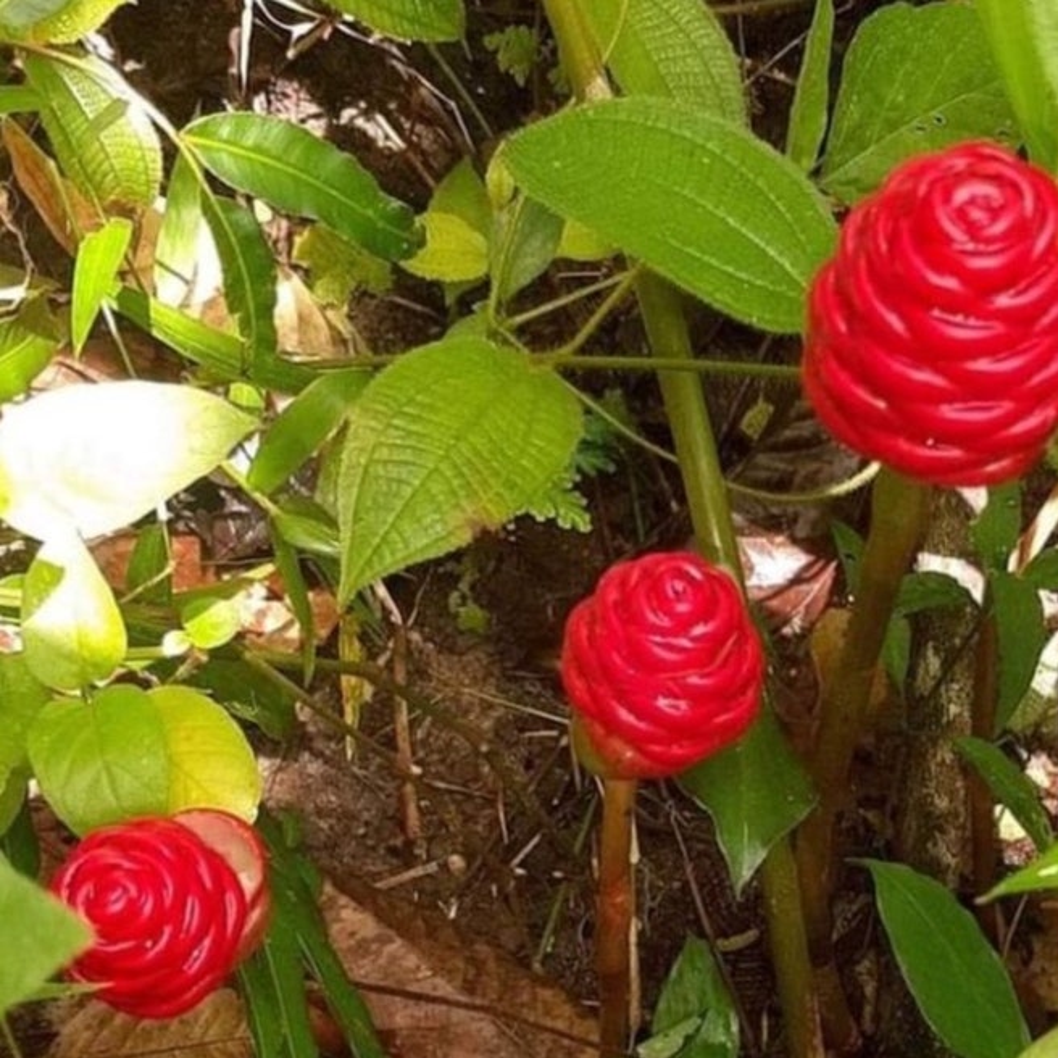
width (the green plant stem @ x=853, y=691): 1.3 centimeters.
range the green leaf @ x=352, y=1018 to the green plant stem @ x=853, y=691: 17.9 centimeters.
